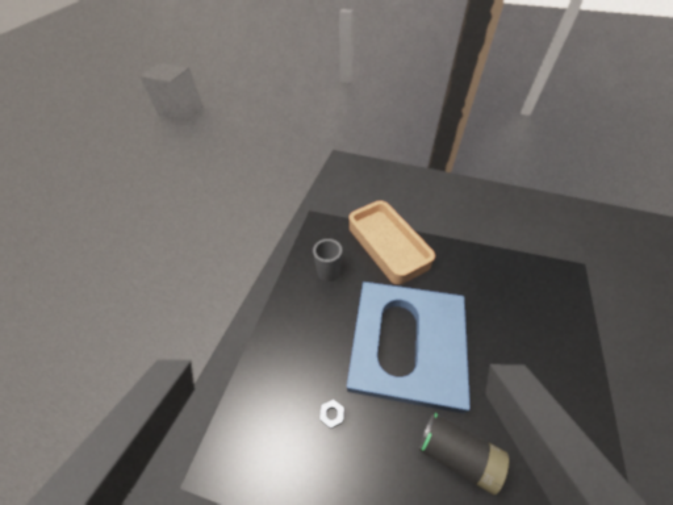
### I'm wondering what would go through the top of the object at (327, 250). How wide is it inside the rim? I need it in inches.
1.1 inches

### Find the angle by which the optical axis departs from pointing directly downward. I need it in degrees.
37°

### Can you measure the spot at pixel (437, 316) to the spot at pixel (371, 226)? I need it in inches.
5.9 inches

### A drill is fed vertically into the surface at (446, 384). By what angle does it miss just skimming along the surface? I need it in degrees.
90°

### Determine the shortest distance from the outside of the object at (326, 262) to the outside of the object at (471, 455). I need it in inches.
6.8 inches

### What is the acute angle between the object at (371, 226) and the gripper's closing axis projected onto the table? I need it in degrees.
59°

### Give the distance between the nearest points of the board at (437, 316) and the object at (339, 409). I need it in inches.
0.6 inches

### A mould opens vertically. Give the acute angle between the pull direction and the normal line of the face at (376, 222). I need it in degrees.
0°

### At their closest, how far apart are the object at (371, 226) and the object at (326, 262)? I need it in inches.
1.7 inches

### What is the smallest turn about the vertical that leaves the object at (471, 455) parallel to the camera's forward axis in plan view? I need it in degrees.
59°

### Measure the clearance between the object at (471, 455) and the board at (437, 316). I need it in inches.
0.3 inches

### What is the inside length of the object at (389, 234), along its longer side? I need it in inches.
4.1 inches

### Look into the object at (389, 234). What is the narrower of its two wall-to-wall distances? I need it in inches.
1.9 inches

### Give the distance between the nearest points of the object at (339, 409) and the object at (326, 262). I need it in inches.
5.3 inches

